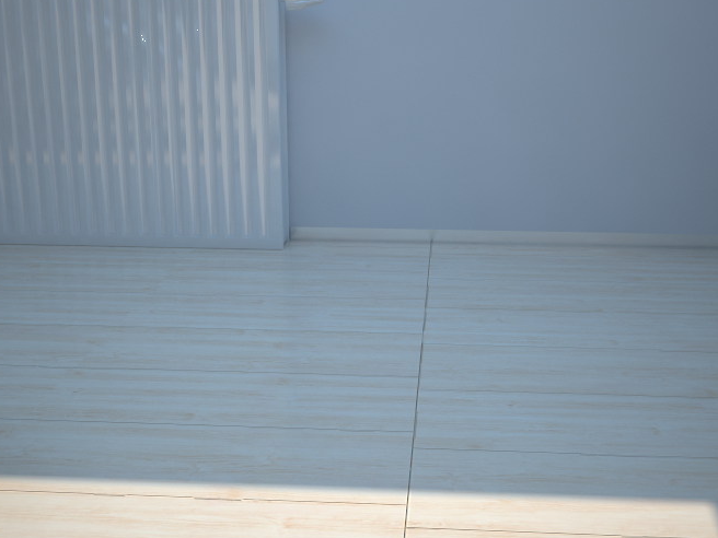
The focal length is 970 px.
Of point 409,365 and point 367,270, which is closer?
point 409,365

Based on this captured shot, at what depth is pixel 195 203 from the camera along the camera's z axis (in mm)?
2896

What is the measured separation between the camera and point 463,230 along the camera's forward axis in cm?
297

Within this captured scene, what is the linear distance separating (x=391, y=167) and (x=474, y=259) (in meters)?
0.39

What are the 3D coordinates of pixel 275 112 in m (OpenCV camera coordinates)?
(-0.24, -0.45, 2.79)

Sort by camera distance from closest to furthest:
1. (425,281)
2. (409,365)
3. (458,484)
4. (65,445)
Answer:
(458,484), (65,445), (409,365), (425,281)

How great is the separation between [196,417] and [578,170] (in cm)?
155

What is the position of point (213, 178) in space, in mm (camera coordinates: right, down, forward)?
(-428, -267, 2870)

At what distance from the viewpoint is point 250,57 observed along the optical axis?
2.76m

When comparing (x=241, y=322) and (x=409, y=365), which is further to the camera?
(x=241, y=322)

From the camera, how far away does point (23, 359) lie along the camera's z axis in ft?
6.80

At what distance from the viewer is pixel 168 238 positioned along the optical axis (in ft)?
9.62

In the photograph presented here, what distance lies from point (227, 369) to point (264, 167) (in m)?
0.97

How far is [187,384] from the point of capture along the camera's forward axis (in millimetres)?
1937

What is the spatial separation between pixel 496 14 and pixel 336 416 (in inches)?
58.1

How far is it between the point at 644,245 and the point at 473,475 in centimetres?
157

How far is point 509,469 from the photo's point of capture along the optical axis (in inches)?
62.6

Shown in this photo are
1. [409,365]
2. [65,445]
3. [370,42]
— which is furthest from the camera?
[370,42]

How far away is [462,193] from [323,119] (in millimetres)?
476

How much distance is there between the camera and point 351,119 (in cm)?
290

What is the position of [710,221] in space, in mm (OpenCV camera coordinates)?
(1059, -143, 2887)

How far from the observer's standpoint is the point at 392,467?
1.60m

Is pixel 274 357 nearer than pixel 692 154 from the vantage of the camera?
Yes
